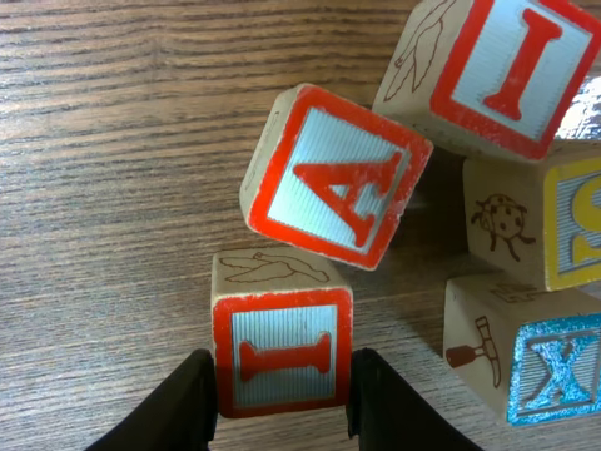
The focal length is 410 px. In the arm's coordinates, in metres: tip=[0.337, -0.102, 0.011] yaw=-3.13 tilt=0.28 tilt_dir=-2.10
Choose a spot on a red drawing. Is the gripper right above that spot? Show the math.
Red drawing: at (266, 361)
Where the gripper would land: (283, 370)
Offset right in the image: about -0.004 m
Offset up in the image: about 0.006 m
Image right, in the arm's axes = (cos(yaw), sin(yaw)) = (cos(-3.13), sin(-3.13)) = (-1.000, -0.012)
Image up, in the arm's axes = (-sin(yaw), cos(yaw)) = (0.012, -1.000)
Move = offset right * image right + offset up * image up = -0.004 * (-1.000, -0.012) + 0.006 * (0.012, -1.000) = (0.004, -0.006) m
Target = tip + move = (0.337, -0.102) + (0.004, -0.006) = (0.341, -0.108) m
Distance to move = sqrt(0.004^2 + (-0.006)^2) = 0.007 m
Lined up (within 0.02 m)? 0.007 < 0.02, so yes
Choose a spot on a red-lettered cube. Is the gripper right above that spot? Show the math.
Red-lettered cube: at (493, 57)
Where the gripper would land: (283, 370)
Offset right in the image: about 0.040 m
Offset up in the image: about 0.070 m
Image right, in the arm's axes = (cos(yaw), sin(yaw)) = (cos(-3.13), sin(-3.13)) = (-1.000, -0.012)
Image up, in the arm's axes = (-sin(yaw), cos(yaw)) = (0.012, -1.000)
Move = offset right * image right + offset up * image up = 0.040 * (-1.000, -0.012) + 0.070 * (0.012, -1.000) = (-0.039, -0.070) m
Target = tip + move = (0.337, -0.102) + (-0.039, -0.070) = (0.298, -0.172) m
Distance to move = sqrt((-0.039)^2 + (-0.070)^2) = 0.080 m
Lined up (within 0.02 m)? 0.080 >= 0.02, so no
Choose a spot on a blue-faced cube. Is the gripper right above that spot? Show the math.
Blue-faced cube: at (530, 342)
Where the gripper would land: (283, 370)
Offset right in the image: about 0.059 m
Offset up in the image: about 0.006 m
Image right, in the arm's axes = (cos(yaw), sin(yaw)) = (cos(-3.13), sin(-3.13)) = (-1.000, -0.012)
Image up, in the arm's axes = (-sin(yaw), cos(yaw)) = (0.012, -1.000)
Move = offset right * image right + offset up * image up = 0.059 * (-1.000, -0.012) + 0.006 * (0.012, -1.000) = (-0.059, -0.007) m
Target = tip + move = (0.337, -0.102) + (-0.059, -0.007) = (0.278, -0.109) m
Distance to move = sqrt((-0.059)^2 + (-0.007)^2) = 0.059 m
Lined up (within 0.02 m)? 0.059 >= 0.02, so no
